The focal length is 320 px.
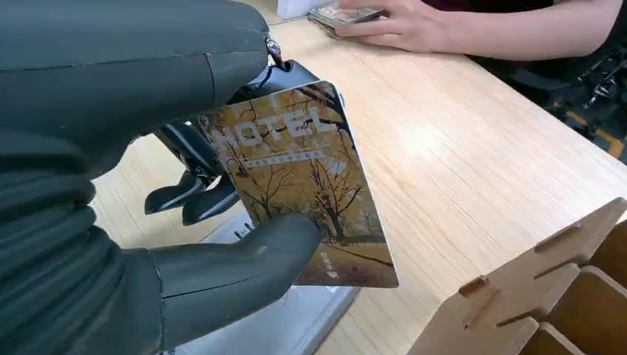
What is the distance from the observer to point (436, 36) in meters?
0.381

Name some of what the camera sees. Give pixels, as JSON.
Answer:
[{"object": "card", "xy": [304, 184]}]

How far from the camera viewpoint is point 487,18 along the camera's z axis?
0.376 meters

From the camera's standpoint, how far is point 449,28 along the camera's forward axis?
378 mm

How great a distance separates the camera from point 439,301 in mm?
195

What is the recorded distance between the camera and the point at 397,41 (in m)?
0.380

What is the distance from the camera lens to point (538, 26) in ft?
1.214

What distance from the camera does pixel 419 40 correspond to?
382 mm
